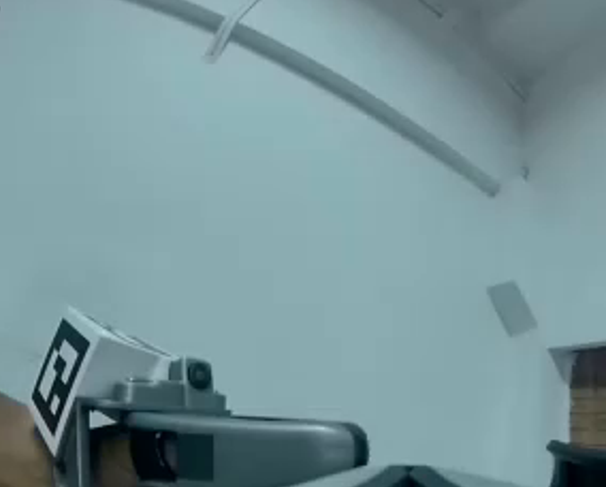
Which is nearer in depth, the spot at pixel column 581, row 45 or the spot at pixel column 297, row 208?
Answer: The spot at pixel column 297, row 208
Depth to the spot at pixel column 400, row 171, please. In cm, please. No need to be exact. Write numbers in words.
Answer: One hundred twenty-six centimetres
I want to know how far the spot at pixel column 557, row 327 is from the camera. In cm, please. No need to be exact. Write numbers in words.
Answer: Ninety-eight centimetres
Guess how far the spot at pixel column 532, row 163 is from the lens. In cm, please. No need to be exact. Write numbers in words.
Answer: One hundred forty-nine centimetres
